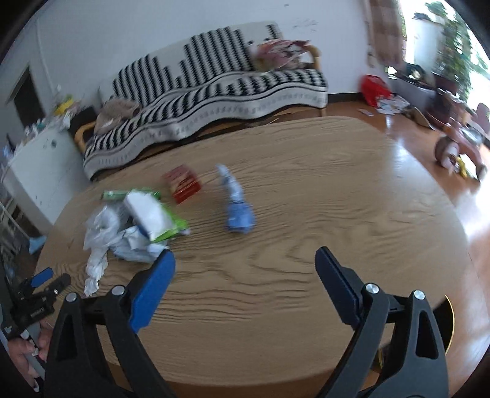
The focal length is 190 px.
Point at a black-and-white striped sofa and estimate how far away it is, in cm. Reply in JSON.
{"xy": [214, 86], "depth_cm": 96.3}
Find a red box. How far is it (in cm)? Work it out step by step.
Location: (184, 184)
Edge pixels: (169, 190), (196, 175)
Size in pixels = √((196 - 169)² + (190 - 175)²) = 31 px
Real size ≈ 6.0 cm
Depth = focal length × real size / size in pixels = 190 × 6.0 / 31 = 36.8 cm
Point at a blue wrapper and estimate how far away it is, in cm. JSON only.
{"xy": [237, 204], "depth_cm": 26.6}
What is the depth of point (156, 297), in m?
0.08
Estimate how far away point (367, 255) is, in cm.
19.8
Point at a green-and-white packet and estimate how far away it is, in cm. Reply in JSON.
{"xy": [153, 216], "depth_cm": 26.4}
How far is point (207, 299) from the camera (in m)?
0.21
